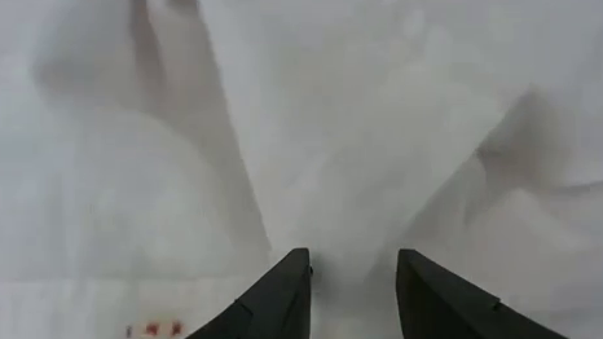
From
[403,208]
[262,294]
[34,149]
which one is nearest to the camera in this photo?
[262,294]

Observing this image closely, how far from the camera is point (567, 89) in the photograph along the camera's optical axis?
5.55 inches

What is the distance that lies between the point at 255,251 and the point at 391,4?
9.9cm

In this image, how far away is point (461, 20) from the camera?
0.147m

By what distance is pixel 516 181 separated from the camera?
0.144m

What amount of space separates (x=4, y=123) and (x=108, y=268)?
7.0 cm

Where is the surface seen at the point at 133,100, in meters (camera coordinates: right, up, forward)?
(-0.067, 0.027, 0.173)

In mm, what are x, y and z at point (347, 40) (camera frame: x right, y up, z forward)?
(16, 44, 146)

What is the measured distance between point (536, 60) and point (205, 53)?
0.121m

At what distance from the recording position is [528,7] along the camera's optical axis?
0.145 m

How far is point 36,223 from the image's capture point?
0.160 m

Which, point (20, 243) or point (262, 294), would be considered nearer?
point (262, 294)

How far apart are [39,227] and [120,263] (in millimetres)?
34

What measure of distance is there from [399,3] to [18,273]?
0.556ft

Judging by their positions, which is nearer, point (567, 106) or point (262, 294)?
point (262, 294)

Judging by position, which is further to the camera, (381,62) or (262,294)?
(381,62)

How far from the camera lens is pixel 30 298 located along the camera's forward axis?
155 mm

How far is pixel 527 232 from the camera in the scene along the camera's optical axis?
0.139 metres

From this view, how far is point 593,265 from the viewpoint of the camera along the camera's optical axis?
134 millimetres

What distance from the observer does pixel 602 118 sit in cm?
14.1

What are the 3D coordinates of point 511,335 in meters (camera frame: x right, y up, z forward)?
(0.032, -0.025, 0.060)

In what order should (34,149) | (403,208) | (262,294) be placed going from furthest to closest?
(34,149) > (403,208) > (262,294)

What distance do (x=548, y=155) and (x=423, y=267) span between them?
83 mm
